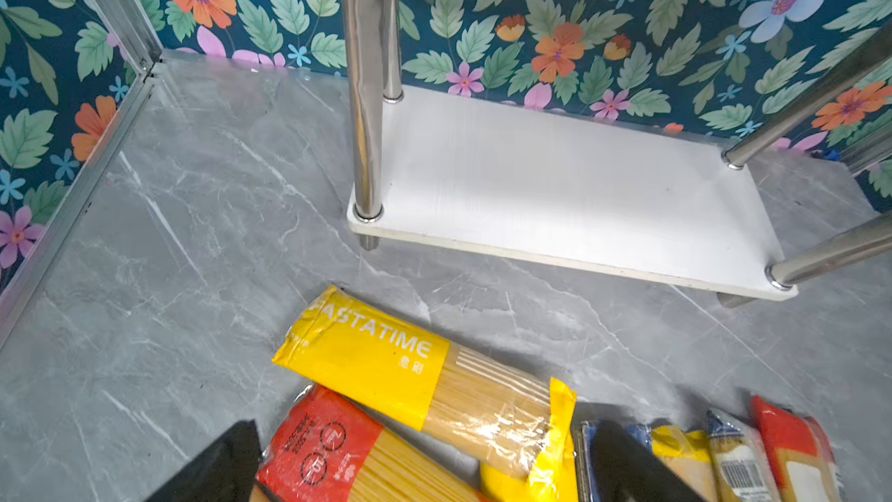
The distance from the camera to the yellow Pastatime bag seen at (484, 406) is 30 cm.
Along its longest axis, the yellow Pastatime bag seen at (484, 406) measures 26 cm.
